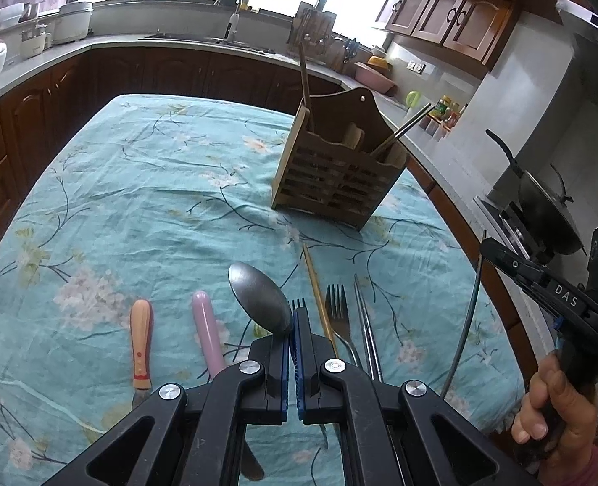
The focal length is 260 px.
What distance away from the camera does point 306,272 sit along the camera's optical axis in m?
0.292

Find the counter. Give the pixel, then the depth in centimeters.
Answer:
[127, 197], 26.3 centimeters

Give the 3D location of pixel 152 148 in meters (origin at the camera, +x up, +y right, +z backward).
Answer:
(0.152, -0.230, -0.342)

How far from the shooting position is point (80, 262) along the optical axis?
0.189 m

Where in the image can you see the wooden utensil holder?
(337, 176)

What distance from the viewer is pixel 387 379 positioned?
0.234 m

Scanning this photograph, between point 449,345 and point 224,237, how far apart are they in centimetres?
33.0

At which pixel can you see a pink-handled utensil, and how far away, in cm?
(208, 334), 20.0 cm

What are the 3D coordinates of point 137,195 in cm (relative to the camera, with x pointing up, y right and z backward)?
(6.0, -19.8, -27.0)

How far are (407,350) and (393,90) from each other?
193.2 cm

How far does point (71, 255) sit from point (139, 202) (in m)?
0.108

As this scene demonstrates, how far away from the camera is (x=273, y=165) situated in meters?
0.423

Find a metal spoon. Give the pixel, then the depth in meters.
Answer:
[260, 298], 0.093 meters

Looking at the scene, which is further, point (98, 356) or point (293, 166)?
point (293, 166)

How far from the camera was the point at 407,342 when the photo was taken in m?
0.277

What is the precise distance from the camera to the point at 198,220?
28.4 centimetres

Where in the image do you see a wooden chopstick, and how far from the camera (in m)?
[315, 286], 0.280 m

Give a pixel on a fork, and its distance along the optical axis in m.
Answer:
[338, 311], 0.273 m

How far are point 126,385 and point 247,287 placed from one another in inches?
6.19

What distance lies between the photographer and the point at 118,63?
33.30 inches

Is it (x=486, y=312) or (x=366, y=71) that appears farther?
(x=366, y=71)

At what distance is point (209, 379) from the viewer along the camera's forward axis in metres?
0.181

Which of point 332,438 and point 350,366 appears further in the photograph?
point 332,438
